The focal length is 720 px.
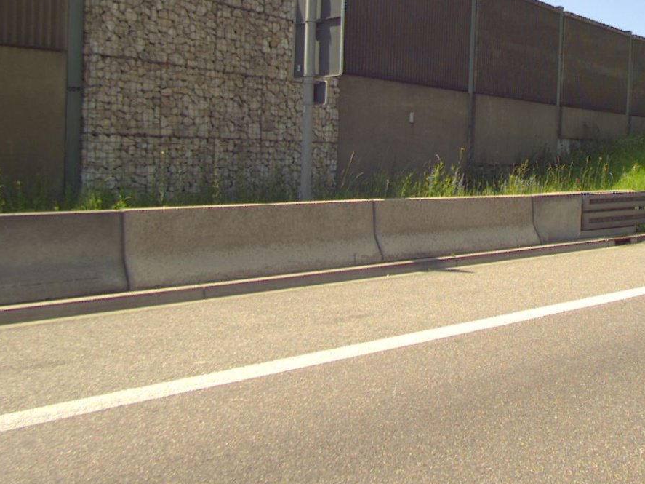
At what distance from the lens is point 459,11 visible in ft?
53.4

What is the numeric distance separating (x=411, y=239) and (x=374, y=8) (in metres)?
5.99

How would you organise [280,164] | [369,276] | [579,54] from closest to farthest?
[369,276] < [280,164] < [579,54]

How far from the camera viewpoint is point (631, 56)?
77.8 feet

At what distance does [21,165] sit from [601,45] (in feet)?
61.2

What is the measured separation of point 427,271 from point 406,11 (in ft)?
23.9

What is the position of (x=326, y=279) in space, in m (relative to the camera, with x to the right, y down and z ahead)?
(0.06, 0.45, 9.21)

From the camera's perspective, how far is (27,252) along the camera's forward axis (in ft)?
24.7

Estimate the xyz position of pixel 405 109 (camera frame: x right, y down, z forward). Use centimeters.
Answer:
(179, -274, 1529)

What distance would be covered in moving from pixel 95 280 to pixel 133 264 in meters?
0.44

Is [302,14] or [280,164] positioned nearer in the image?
[302,14]

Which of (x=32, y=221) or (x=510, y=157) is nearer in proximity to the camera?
(x=32, y=221)

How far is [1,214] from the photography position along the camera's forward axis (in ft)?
29.7

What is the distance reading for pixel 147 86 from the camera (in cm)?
1021

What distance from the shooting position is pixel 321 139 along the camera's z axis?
13.1 metres

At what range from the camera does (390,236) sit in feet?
33.4

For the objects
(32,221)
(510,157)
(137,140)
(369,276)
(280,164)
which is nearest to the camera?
(32,221)

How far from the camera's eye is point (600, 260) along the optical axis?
10555 mm

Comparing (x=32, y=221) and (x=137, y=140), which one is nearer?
(x=32, y=221)

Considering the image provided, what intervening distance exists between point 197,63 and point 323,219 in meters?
3.23

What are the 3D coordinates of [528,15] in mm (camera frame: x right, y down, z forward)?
(5622, -5913, 18807)

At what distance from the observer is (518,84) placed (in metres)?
18.7

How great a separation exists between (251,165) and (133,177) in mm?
2229
